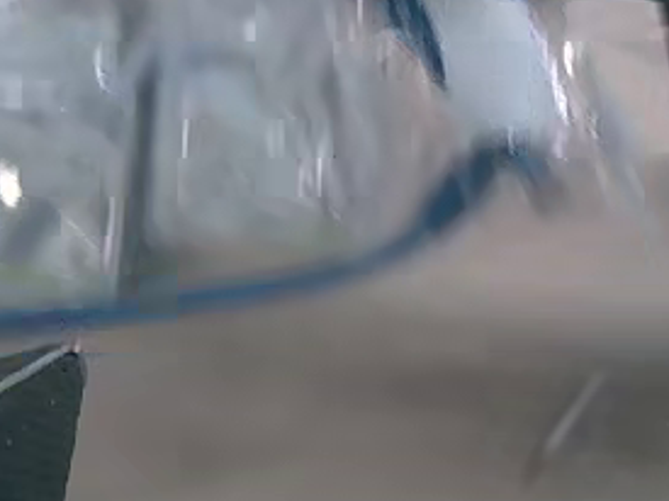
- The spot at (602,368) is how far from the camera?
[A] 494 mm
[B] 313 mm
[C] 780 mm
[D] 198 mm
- B
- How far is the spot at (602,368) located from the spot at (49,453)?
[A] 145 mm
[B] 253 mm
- B
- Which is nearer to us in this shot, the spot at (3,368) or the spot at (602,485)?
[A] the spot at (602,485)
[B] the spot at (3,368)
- B
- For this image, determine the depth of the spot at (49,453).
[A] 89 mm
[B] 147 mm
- A
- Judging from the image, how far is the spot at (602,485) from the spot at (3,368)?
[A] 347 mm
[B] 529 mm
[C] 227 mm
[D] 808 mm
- C
